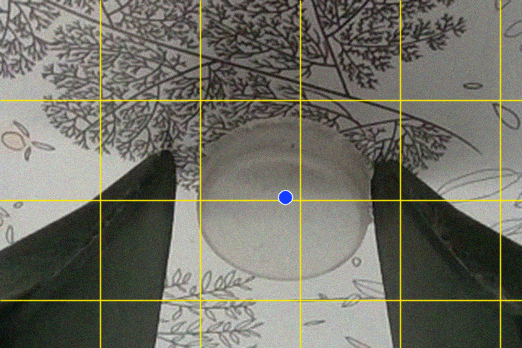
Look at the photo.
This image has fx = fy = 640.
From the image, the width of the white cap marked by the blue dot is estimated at 3.9 cm.
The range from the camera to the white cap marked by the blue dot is 14.2 cm.
